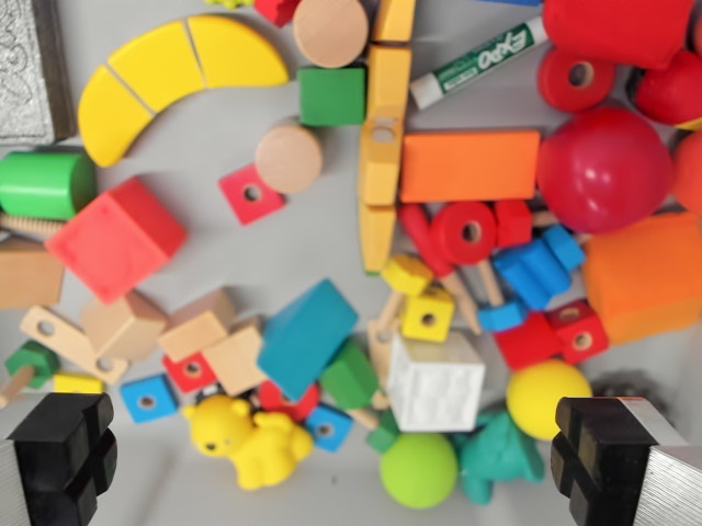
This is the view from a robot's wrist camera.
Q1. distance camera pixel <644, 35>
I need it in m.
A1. Roughly 0.319 m

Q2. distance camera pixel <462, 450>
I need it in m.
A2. Roughly 0.446 m

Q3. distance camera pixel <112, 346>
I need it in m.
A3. Roughly 0.404 m

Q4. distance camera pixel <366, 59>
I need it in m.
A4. Roughly 0.351 m

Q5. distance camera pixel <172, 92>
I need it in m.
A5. Roughly 0.346 m

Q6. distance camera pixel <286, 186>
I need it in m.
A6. Roughly 0.356 m

